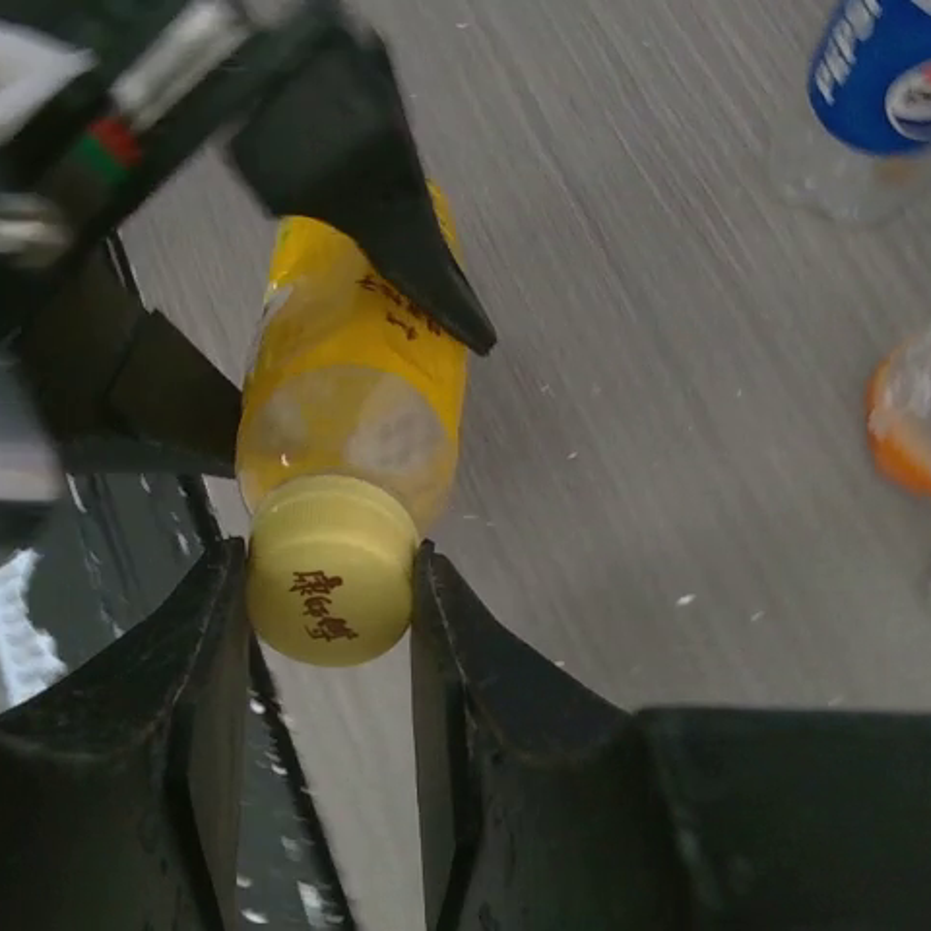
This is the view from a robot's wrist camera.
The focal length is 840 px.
Question: If the Pepsi bottle at (910, 59) and the yellow-orange juice bottle at (355, 386) were lined up directly in front of the lens without changing how far each is from it, which would stay fully visible, the yellow-orange juice bottle at (355, 386) or the Pepsi bottle at (910, 59)?
Answer: the yellow-orange juice bottle

Question: Starting above the yellow cap at (332, 528), does the gripper need to move left in the image to reach the Pepsi bottle at (910, 59)?
Answer: no

Question: Keeping the Pepsi bottle at (910, 59) visible while masking the yellow-orange juice bottle at (355, 386), from which side of the image should a card slide in: left or right?
Answer: left

Question: Moving your eyes upward from the bottom of the picture, which do you hit first: the yellow-orange juice bottle at (355, 386) or the Pepsi bottle at (910, 59)?
Answer: the yellow-orange juice bottle

Question: Does the yellow cap at (332, 528) miss out on being the less distant of it and the Pepsi bottle at (910, 59) from the lens?
Answer: no

Question: A scan reads the image's pixels row by row starting from the bottom. Which does it reach first, the yellow cap at (332, 528) or the yellow-orange juice bottle at (355, 386)?
Answer: the yellow cap

